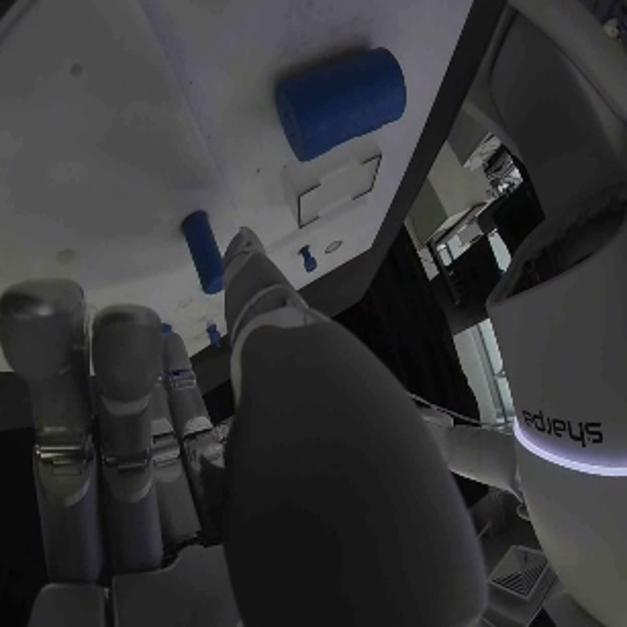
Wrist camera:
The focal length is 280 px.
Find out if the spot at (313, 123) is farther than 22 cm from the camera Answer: No.
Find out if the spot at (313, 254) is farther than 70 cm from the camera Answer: No.
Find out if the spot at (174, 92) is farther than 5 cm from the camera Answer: Yes.
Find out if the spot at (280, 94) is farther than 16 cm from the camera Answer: No.
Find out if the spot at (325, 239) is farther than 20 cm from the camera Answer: Yes.
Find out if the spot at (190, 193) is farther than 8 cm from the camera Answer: Yes.
